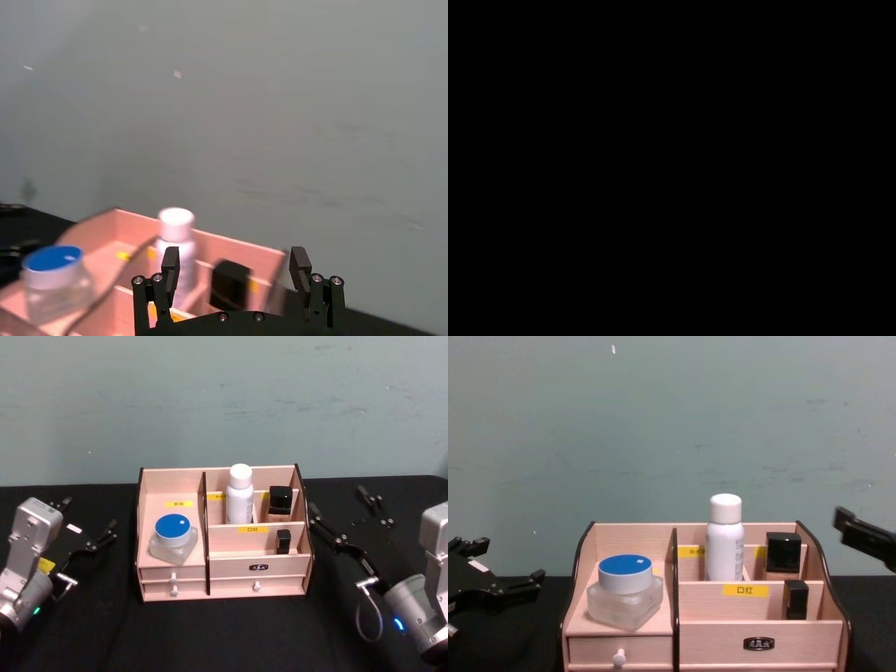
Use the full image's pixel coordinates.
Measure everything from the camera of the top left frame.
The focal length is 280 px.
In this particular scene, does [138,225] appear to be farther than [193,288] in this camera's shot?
Yes

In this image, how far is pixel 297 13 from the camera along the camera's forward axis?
16.08 inches

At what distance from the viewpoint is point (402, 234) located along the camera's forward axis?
1.325 feet

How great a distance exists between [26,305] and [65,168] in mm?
459

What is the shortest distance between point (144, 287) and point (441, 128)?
413 mm

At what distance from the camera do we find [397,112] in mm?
378

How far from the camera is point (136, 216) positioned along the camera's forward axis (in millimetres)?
423

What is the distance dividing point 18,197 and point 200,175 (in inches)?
24.02

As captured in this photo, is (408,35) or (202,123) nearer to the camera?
(408,35)

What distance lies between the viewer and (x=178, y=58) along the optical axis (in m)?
0.504

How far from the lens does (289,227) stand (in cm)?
47.4

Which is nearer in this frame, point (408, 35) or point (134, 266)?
point (134, 266)

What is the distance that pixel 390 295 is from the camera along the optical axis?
426 mm

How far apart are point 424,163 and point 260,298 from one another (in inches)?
11.44

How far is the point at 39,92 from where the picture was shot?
673 mm

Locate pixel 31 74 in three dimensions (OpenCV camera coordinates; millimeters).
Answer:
(-472, -232, 675)

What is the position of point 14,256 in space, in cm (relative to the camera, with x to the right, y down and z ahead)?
(-25.8, 11.0, 34.0)
